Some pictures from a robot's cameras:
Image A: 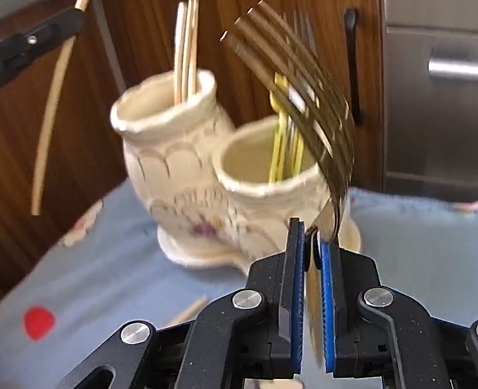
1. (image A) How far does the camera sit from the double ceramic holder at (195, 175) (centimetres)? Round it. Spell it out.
twenty-four centimetres
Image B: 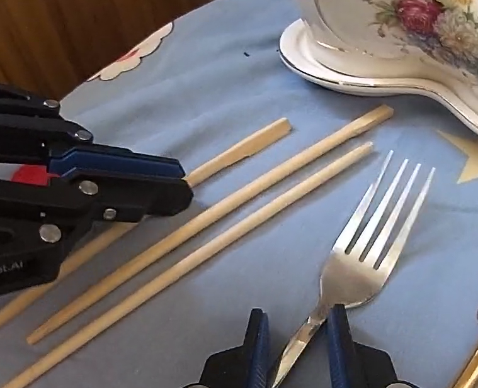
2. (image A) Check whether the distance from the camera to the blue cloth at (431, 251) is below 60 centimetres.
yes
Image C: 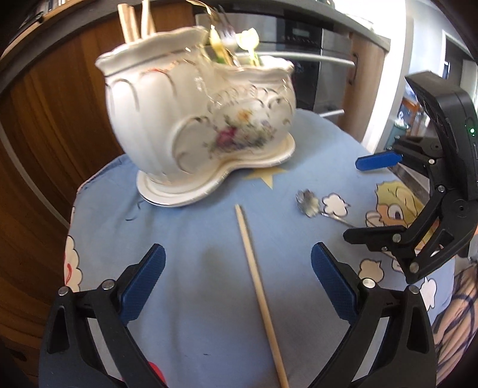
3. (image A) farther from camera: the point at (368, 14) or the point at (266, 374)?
the point at (368, 14)
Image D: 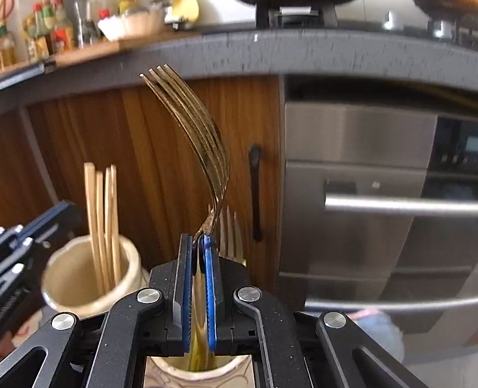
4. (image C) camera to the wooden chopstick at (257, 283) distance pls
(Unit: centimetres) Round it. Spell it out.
twelve centimetres
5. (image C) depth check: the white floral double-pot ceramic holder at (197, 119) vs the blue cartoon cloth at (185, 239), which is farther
the blue cartoon cloth
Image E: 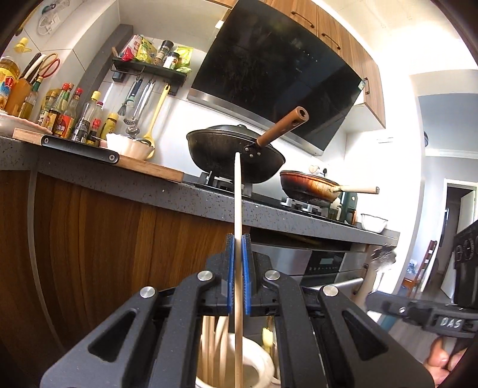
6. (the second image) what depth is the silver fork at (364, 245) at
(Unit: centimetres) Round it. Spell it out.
fourteen centimetres
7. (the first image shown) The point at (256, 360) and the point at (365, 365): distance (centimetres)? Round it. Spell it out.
two centimetres
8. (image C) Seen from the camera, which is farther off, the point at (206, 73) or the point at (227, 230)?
the point at (227, 230)
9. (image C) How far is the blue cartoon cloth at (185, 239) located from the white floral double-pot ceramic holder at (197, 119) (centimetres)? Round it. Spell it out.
ten centimetres
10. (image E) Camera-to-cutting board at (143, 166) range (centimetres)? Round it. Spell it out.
twenty-three centimetres
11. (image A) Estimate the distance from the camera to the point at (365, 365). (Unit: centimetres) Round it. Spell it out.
seven centimetres
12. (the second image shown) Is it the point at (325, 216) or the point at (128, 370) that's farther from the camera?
the point at (325, 216)
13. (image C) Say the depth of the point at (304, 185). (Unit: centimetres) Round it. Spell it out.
nineteen centimetres
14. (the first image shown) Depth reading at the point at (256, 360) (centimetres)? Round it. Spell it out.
seven centimetres
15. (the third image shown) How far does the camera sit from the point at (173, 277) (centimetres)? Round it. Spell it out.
thirteen centimetres
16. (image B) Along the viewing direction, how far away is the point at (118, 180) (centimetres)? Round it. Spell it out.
fourteen centimetres
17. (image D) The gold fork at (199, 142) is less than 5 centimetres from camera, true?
no
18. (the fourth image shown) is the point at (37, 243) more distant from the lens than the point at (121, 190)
no
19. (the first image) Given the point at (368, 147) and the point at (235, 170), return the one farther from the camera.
the point at (368, 147)
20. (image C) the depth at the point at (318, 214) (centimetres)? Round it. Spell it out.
seventeen centimetres
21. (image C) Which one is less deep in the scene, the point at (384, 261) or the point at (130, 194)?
the point at (384, 261)
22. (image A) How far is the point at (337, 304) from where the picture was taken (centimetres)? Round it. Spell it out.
eight centimetres
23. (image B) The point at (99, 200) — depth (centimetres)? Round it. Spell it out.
thirteen centimetres
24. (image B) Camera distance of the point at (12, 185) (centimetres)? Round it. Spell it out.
eleven centimetres
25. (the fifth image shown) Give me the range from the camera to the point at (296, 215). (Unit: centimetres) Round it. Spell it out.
thirty-eight centimetres
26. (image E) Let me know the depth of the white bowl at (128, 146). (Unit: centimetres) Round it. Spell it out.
thirty-nine centimetres
